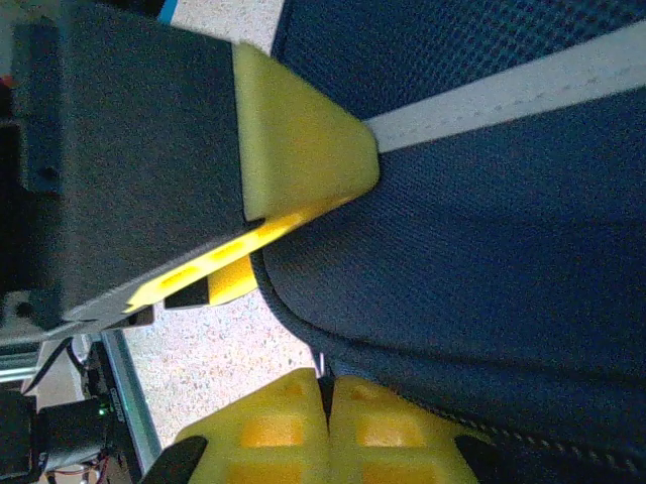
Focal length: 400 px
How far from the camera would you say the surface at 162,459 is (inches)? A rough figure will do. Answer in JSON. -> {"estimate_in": 2}
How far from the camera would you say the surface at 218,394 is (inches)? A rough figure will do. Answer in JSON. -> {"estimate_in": 12}
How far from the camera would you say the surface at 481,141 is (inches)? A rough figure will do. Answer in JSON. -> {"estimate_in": 3}
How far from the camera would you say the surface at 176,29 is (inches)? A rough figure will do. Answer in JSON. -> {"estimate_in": 3}
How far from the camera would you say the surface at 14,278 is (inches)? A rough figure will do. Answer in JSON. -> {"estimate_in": 3}
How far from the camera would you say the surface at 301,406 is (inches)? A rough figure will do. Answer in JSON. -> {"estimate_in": 3}
